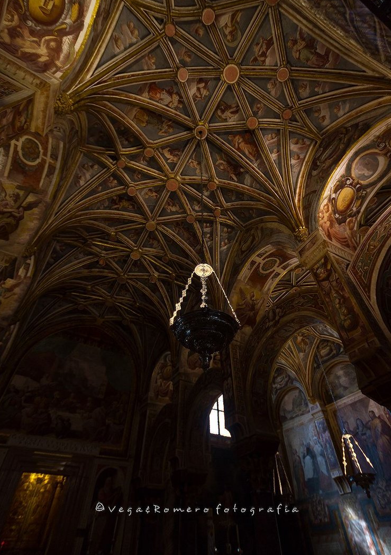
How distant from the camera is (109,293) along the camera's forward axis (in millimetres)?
14111

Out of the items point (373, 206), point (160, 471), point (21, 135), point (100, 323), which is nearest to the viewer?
point (21, 135)

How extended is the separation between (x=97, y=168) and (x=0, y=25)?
5899 mm

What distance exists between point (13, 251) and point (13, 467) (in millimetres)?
9122

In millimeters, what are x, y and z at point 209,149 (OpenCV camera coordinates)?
(420, -3910, 9109)

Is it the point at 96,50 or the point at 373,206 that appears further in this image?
the point at 373,206

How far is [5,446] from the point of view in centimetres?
1076

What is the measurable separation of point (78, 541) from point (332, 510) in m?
9.94

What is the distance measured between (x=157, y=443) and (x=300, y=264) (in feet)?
30.9

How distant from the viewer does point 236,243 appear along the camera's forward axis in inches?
430

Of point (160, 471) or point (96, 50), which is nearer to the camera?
point (96, 50)

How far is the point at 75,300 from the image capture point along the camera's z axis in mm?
14231

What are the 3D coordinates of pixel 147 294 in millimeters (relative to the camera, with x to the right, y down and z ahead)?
(-2154, 794, 13502)

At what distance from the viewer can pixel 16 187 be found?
17.1ft

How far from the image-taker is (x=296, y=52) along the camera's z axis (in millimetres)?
6859

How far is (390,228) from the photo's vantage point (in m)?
7.06

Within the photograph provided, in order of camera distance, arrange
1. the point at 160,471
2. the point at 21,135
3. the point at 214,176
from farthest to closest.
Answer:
the point at 160,471, the point at 214,176, the point at 21,135

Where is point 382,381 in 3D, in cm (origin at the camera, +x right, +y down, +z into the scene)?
(323, 180, 512)

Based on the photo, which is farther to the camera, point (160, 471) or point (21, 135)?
point (160, 471)

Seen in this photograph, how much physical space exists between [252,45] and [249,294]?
23.2 feet

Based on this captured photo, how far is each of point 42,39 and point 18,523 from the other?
15.2 metres

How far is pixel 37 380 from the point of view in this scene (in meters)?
12.6

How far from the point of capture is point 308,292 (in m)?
10.4
